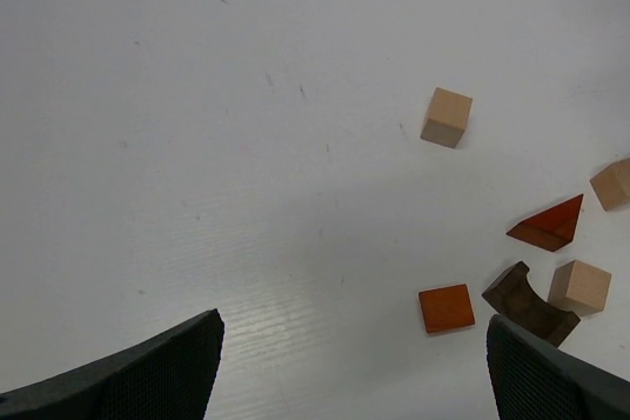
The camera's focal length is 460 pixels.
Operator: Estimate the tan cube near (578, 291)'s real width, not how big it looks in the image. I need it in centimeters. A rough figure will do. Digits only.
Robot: 4
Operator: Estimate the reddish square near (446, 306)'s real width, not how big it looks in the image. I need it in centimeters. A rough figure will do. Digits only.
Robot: 4
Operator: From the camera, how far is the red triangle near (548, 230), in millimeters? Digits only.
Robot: 337
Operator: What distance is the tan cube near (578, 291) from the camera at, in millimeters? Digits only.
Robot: 328
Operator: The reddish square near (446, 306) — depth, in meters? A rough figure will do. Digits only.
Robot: 0.33
